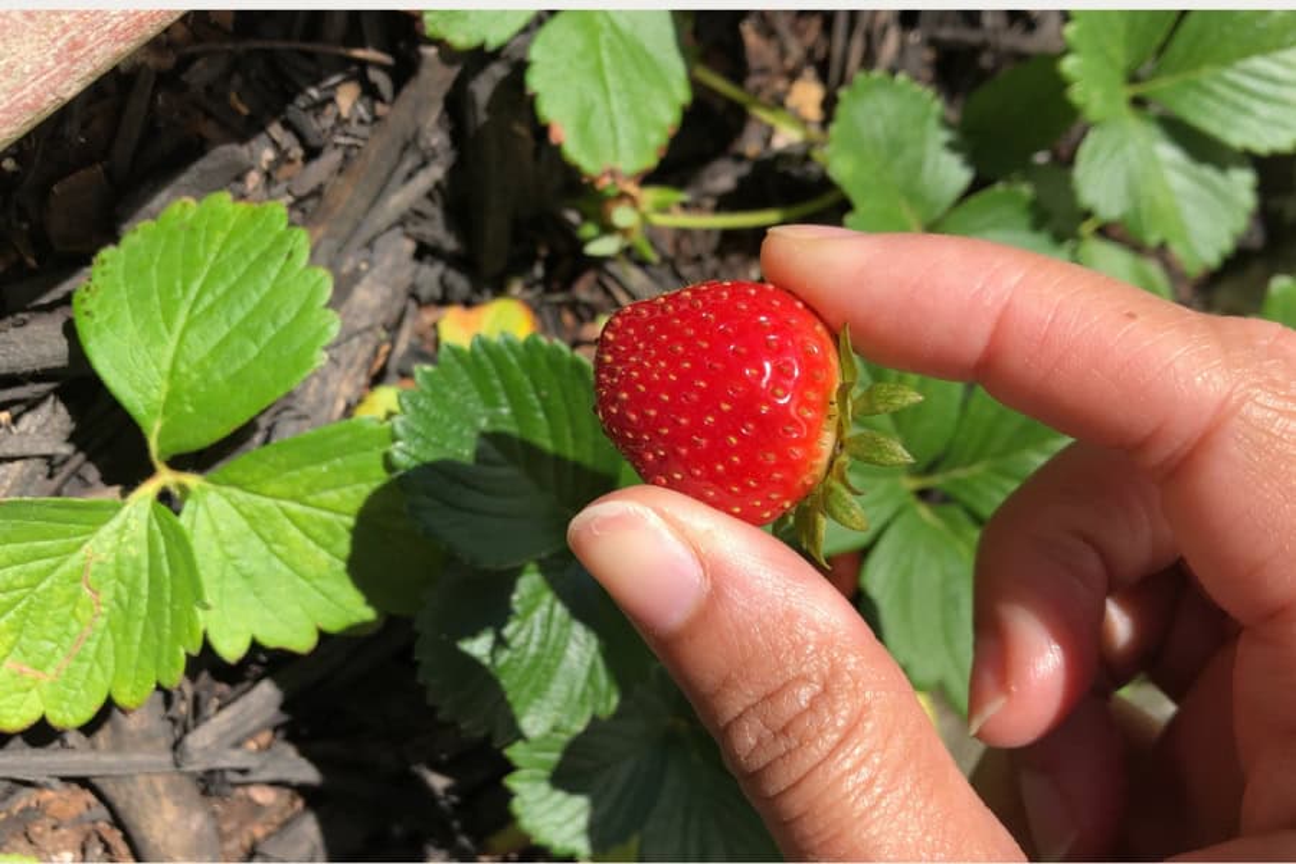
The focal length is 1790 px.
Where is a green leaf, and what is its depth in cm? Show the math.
Location: (205, 320)
Edges: (118, 398), (303, 231)
Size in pixels = √((303 - 118)² + (398 - 231)²) = 249 px
Real size ≈ 3.2 cm
Distance from the camera = focal length × real size / size in pixels = 1790 × 3.2 / 249 = 23.0 cm
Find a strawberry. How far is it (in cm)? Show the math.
Location: (739, 405)
Edges: (604, 330), (909, 460)
Size in pixels = √((909 - 604)² + (460 - 330)²) = 332 px
Real size ≈ 3.8 cm
Distance from the camera = focal length × real size / size in pixels = 1790 × 3.8 / 332 = 20.5 cm
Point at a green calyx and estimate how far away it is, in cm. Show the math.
Location: (850, 451)
Edges: (815, 560), (847, 330)
Size in pixels = √((847 - 815)² + (560 - 330)²) = 232 px
Real size ≈ 2.7 cm
Distance from the camera = focal length × real size / size in pixels = 1790 × 2.7 / 232 = 20.8 cm
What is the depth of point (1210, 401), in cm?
22.4
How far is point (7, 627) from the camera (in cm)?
22.5
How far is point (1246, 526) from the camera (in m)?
0.224
